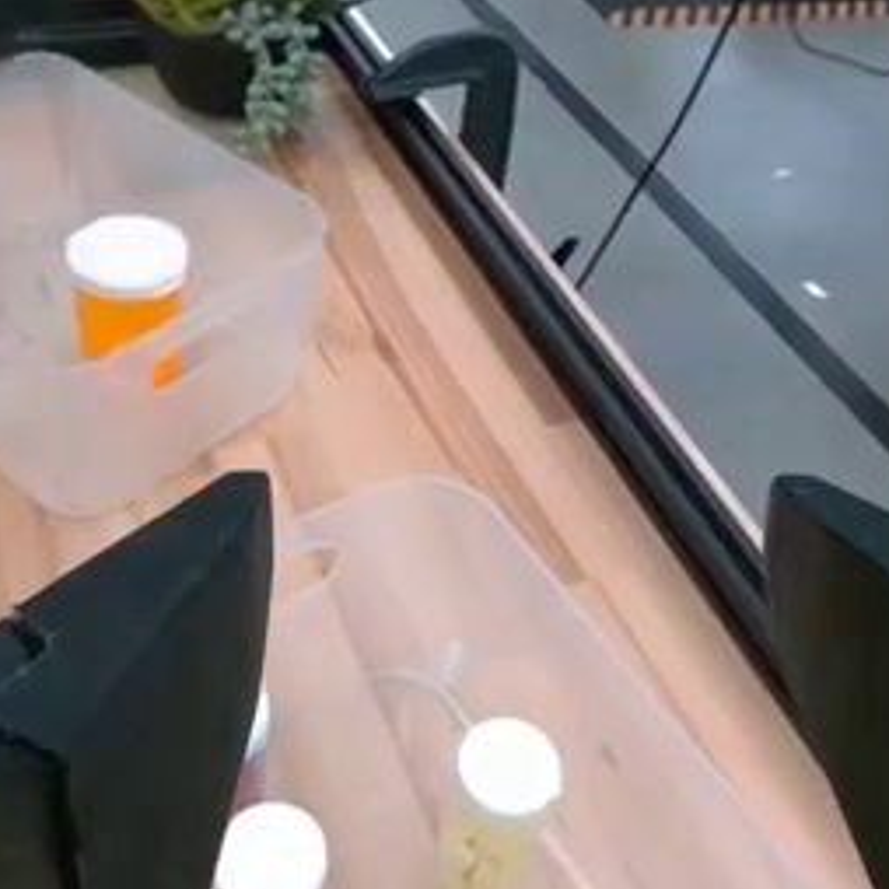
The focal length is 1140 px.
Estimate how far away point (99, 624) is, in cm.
7.3
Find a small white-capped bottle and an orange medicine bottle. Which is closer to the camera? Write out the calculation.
Small white-capped bottle: pixel (509, 754), depth ≈ 29.5 cm
Orange medicine bottle: pixel (127, 250), depth ≈ 42.8 cm
Comparison: 29.5 < 42.8
Closer: small white-capped bottle
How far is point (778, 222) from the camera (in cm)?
221.9
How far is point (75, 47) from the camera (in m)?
0.679
